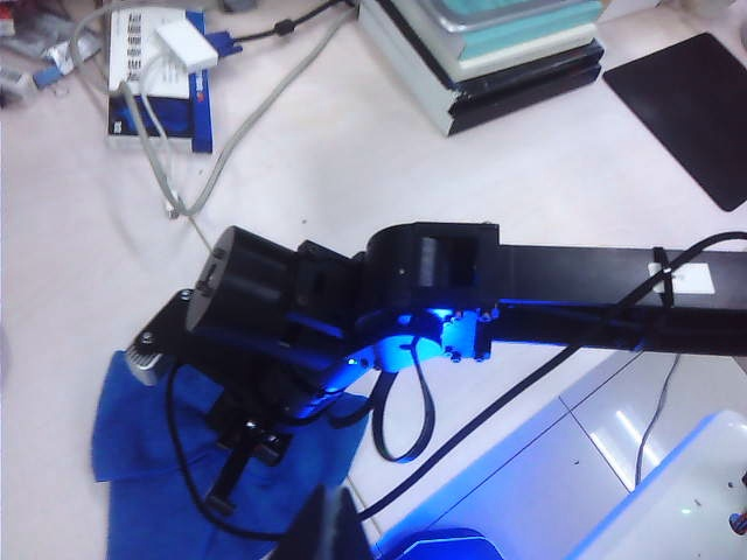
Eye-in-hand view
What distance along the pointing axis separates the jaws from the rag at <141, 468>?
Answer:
About 21.9 centimetres
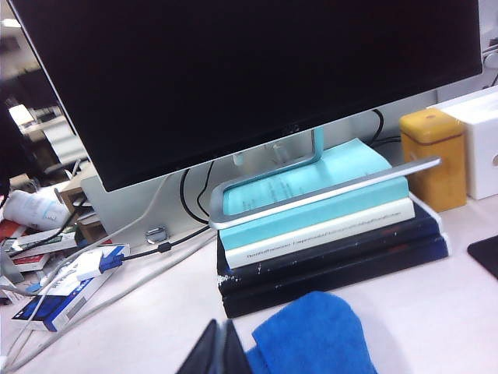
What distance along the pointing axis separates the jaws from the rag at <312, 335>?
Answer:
About 17.2 centimetres
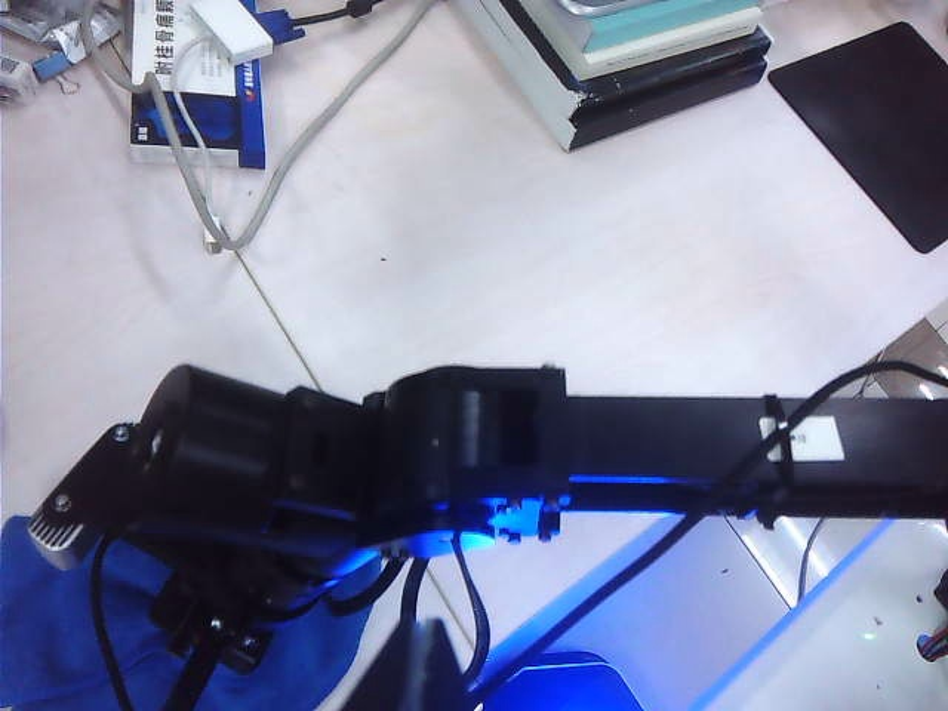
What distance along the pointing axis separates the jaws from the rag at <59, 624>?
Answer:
About 18.9 centimetres
